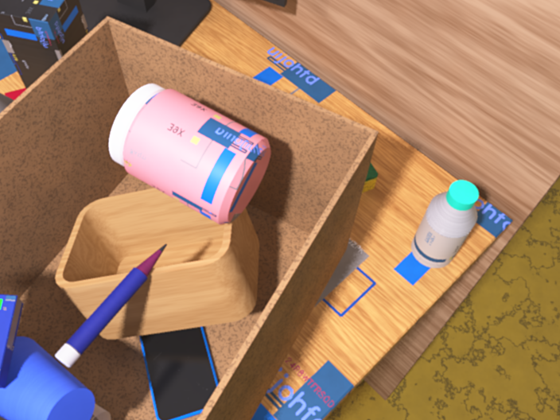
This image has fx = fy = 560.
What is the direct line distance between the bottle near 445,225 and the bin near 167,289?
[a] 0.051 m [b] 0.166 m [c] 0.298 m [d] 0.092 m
[c]

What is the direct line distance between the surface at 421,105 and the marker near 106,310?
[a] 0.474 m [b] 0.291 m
[a]

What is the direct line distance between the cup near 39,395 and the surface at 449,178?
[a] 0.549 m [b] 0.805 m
[a]

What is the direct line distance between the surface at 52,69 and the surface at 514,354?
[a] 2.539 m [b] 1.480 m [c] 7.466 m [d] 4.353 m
[b]

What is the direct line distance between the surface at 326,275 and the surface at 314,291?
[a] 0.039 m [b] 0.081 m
[a]

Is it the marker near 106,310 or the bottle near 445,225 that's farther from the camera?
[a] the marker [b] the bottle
[b]

